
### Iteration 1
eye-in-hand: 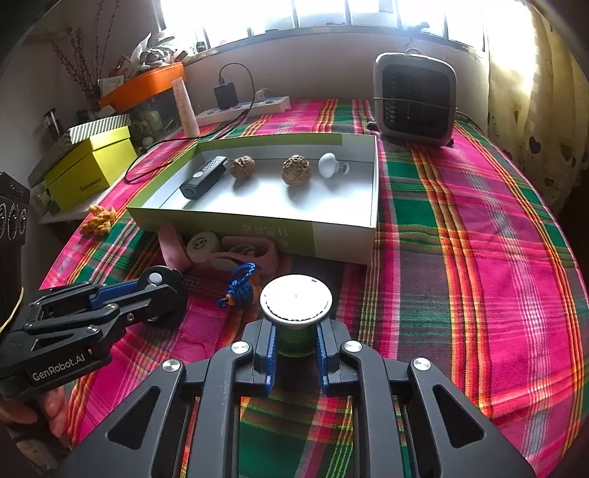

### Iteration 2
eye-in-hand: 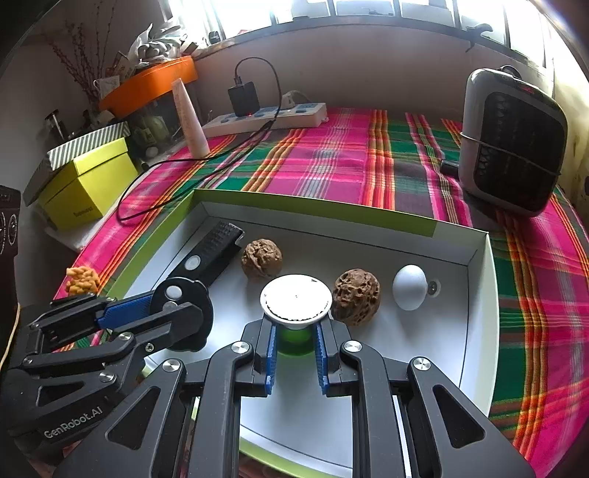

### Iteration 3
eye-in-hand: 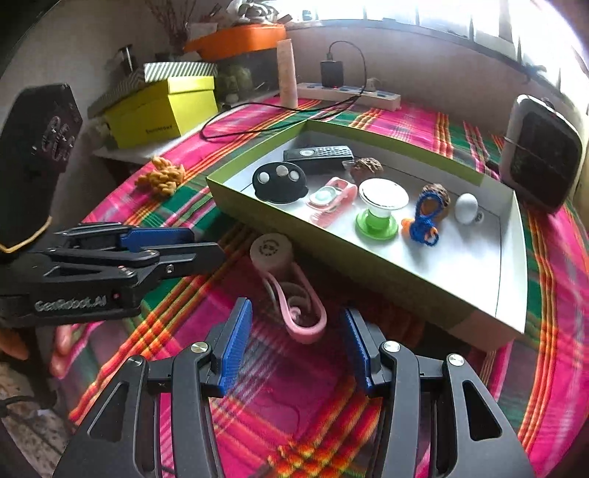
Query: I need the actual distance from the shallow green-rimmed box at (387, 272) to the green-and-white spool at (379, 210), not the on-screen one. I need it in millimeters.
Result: 45
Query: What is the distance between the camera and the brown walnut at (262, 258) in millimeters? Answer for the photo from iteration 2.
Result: 139
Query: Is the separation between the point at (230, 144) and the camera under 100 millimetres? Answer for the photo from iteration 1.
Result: nope
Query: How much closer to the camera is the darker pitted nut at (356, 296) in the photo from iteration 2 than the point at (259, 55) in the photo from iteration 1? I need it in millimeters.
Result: 352
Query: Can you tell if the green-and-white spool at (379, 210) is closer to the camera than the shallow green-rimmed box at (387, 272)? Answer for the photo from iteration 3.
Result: nope
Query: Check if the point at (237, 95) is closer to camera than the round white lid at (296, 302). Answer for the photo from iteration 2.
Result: nope
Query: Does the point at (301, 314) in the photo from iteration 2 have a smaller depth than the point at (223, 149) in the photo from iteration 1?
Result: yep
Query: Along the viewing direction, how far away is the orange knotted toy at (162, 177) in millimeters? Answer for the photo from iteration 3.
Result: 223
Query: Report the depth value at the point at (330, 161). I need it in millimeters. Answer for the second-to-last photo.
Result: 246
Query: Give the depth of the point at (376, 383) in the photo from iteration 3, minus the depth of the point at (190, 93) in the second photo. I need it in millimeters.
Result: -391
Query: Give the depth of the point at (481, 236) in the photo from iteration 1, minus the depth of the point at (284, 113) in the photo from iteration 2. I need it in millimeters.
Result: -197
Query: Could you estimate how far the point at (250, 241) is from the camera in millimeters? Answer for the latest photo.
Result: 170
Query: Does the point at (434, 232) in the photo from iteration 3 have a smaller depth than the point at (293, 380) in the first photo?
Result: nope
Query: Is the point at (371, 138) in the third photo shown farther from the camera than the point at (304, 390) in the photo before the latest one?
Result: yep
